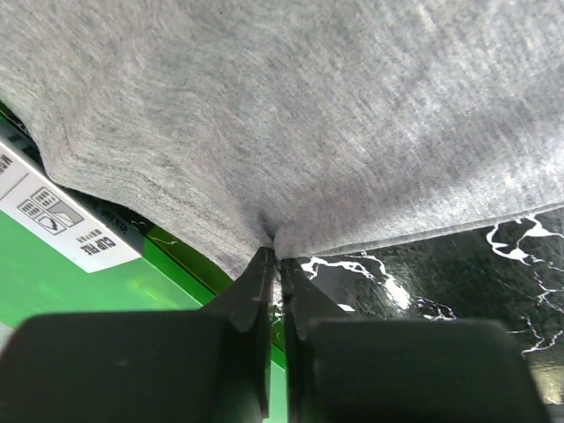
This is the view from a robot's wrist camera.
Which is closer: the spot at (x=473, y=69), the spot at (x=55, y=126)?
Should be the spot at (x=473, y=69).

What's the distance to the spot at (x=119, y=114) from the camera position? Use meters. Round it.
Roughly 0.11 m from the viewpoint.

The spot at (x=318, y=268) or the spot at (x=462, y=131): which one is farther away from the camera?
The spot at (x=318, y=268) sits farther back.

